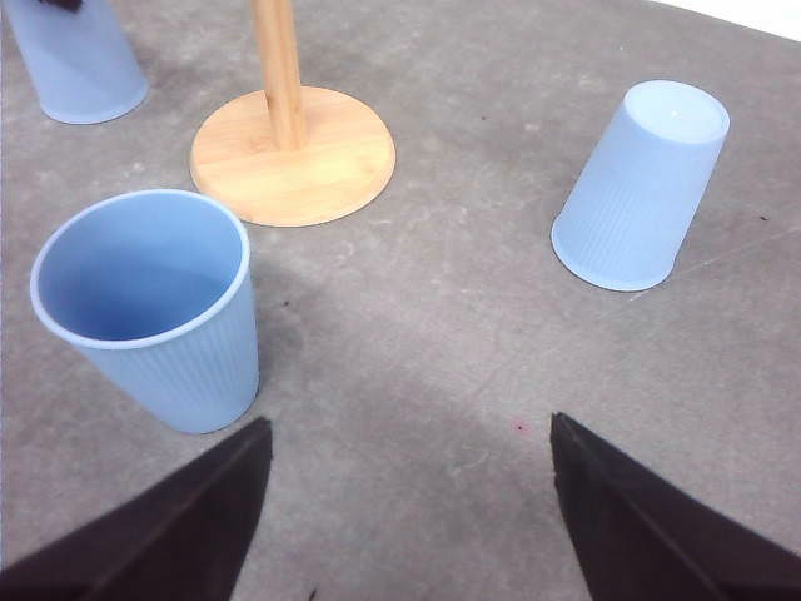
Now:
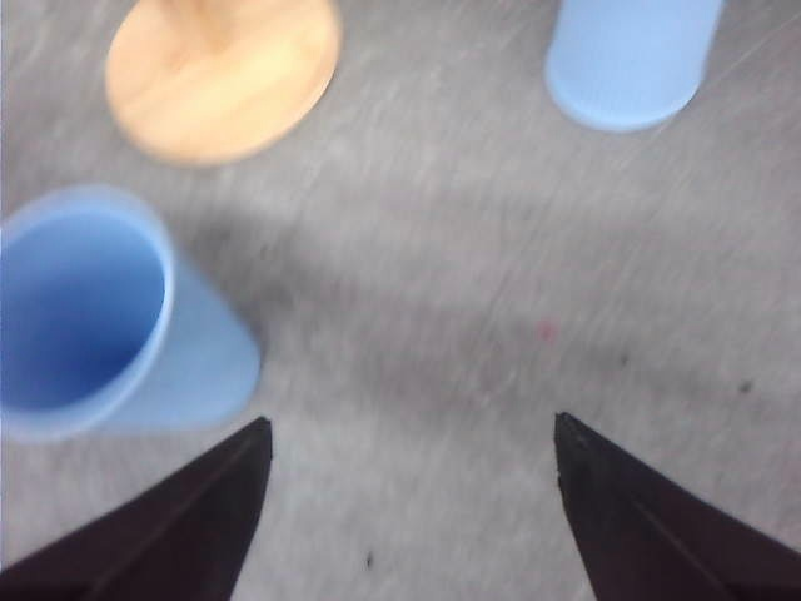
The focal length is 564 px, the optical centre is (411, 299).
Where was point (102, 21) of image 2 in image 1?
[203, 104]
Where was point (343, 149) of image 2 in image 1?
[377, 244]
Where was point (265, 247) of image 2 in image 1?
[290, 298]
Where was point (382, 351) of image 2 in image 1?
[371, 407]
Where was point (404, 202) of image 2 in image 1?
[419, 295]
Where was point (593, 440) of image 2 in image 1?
on the gripper
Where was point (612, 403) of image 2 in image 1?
hidden
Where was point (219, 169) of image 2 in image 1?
[268, 230]
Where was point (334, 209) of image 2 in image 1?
[358, 285]
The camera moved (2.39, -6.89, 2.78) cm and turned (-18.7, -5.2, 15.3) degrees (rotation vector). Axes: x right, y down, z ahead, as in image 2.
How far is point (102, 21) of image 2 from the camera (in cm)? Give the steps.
Same point in image 1: (203, 104)
Lens distortion: small
Corrected for the turn = (203, 104) rotated by (18.7, 5.2, -15.3) degrees = (154, -53)
Parallax in y = -53 - 21 = -74 px
Pixels from centre = -53 - 299 = -352 px
Depth = (focal length * move down - pixels from centre * move ahead) / parallax = (564 * (-6.89) - (-352) * 2.78) / (-74) = (-3885.96 - (-978.56)) / (-74) = -2907.4 / (-74) = 39.3 cm
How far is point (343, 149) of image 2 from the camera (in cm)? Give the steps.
Same point in image 1: (377, 244)
Lens distortion: small
Corrected for the turn = (377, 244) rotated by (18.7, 5.2, -15.3) degrees = (387, 53)
Parallax in y = 53 - 149 = -96 px
Pixels from centre = 53 - 299 = -246 px
Depth = (focal length * move down - pixels from centre * move ahead) / parallax = (564 * (-6.89) - (-246) * 2.78) / (-96) = (-3885.96 - (-683.88)) / (-96) = -3202.08 / (-96) = 33.4 cm
